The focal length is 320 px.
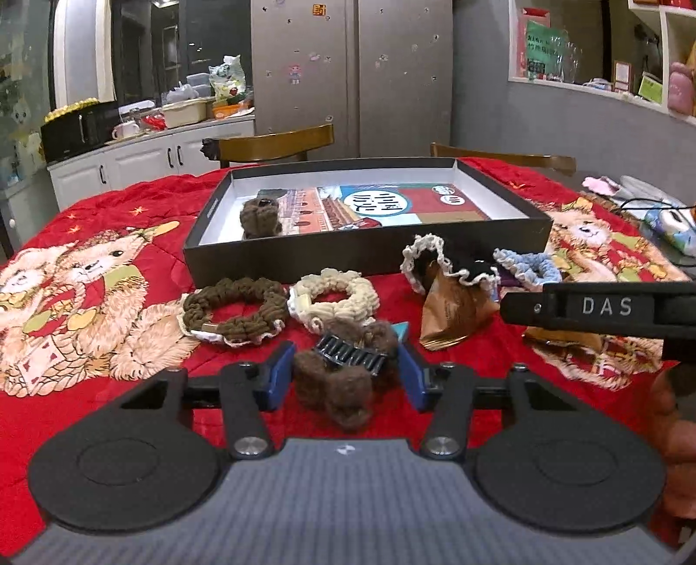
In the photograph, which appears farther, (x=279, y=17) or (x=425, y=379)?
(x=279, y=17)

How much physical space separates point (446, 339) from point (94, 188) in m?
2.07

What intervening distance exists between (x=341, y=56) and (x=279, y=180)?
3.602 ft

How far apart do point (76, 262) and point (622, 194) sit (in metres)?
0.95

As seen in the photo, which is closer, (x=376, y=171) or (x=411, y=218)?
(x=411, y=218)

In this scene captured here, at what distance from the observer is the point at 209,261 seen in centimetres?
22.7

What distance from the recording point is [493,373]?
0.17 meters

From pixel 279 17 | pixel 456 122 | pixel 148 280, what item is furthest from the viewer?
pixel 456 122

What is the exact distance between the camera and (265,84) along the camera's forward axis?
115.3 centimetres

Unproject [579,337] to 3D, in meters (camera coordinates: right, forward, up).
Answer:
(0.148, 0.168, -0.041)

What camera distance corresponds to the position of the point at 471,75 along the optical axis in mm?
1262

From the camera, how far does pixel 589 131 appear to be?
760 mm

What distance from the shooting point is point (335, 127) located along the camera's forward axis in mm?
1326

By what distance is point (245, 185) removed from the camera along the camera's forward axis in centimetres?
40.5

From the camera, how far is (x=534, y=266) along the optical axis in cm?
25.3

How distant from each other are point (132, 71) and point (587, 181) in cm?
251.5

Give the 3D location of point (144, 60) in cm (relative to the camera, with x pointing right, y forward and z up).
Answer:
(-137.4, 151.5, 143.8)

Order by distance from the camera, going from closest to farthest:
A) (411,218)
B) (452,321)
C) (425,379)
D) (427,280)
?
(425,379)
(452,321)
(427,280)
(411,218)

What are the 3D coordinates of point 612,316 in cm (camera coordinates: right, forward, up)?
(9.8, 9.0, -1.6)

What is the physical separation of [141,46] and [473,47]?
6.771 feet

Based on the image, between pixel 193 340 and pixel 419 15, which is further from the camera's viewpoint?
pixel 419 15

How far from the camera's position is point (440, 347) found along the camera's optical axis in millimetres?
188

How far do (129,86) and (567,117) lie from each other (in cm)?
247.7
